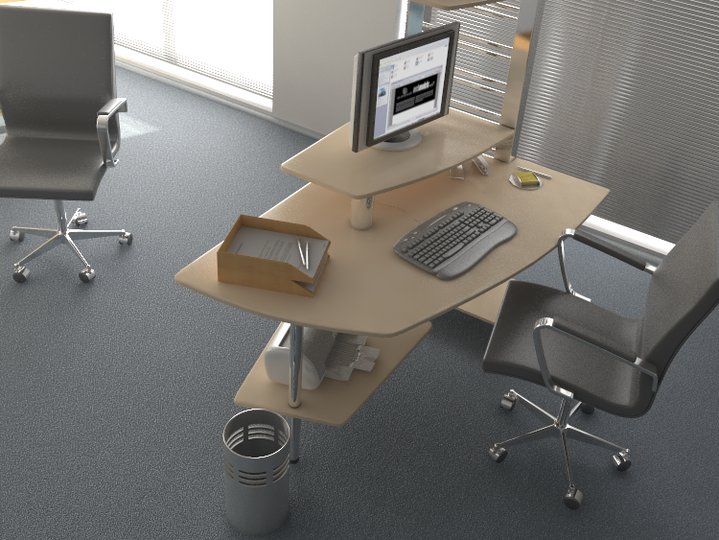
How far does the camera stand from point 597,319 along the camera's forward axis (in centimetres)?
302

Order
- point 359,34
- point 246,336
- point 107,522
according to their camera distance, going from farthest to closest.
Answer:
point 359,34
point 246,336
point 107,522

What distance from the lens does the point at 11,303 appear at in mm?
3702

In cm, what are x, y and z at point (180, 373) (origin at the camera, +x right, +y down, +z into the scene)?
(-70, 41, 342)

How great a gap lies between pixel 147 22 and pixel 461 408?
355cm

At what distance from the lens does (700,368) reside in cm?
362

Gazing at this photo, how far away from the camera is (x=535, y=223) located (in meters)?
3.11

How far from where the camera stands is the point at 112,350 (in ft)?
11.5

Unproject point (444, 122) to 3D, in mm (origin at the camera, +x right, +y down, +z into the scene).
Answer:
(341, -592, 3383)

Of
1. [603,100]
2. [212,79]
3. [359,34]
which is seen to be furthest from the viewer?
[212,79]

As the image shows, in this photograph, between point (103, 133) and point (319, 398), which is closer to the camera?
point (319, 398)

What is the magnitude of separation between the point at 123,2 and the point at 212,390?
3289 millimetres

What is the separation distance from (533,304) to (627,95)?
5.05 feet

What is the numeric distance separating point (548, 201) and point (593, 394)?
848mm

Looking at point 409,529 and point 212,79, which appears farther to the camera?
point 212,79

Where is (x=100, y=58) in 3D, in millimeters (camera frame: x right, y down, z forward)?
(-1113, -912, 3699)

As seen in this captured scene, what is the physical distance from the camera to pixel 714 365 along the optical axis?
3.64 m

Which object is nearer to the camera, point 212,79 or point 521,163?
point 521,163

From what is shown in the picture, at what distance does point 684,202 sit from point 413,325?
2144 millimetres

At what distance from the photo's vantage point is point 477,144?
10.7 feet

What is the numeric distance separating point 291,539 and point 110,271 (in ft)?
5.48

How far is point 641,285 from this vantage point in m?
4.09

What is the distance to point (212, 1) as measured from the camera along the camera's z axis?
16.9 feet
